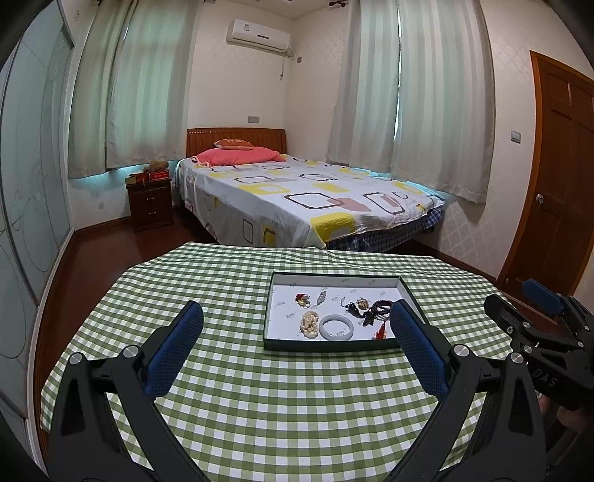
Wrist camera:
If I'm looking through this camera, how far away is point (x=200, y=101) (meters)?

2.084 m

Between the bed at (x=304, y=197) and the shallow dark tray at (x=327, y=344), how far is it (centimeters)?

78.6 cm

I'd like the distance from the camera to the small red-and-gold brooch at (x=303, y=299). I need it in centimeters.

49.9 cm

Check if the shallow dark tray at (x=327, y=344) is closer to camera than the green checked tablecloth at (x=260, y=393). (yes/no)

No

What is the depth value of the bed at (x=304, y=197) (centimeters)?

104.9 cm

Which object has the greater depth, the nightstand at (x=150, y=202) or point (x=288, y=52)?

Point (x=288, y=52)

